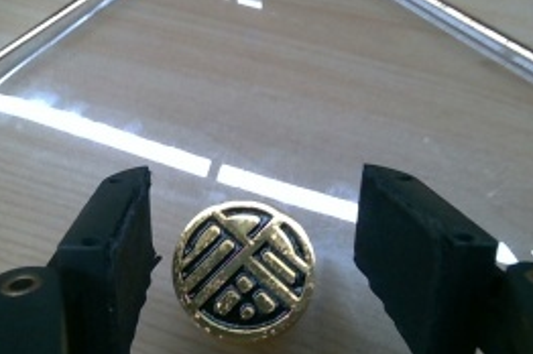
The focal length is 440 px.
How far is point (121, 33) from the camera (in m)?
0.175
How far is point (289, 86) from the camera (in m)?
0.158
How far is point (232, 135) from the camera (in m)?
0.151
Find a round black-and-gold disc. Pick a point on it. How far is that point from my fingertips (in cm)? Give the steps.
Where the fingertips would meet: at (251, 192), depth ≈ 11.2 cm
Round black-and-gold disc: at (243, 259), depth ≈ 11.0 cm
Forward = object depth - fingertip depth = 11.0 - 11.2 = -0.2 cm
Right of the fingertips ≈ -0.2 cm
Down from the fingertips ≈ 1.6 cm
Distance = sqrt(forward^2 + right^2 + down^2) = sqrt((-0.2)^2 + (-0.2)^2 + 1.6^2) = 1.6 cm
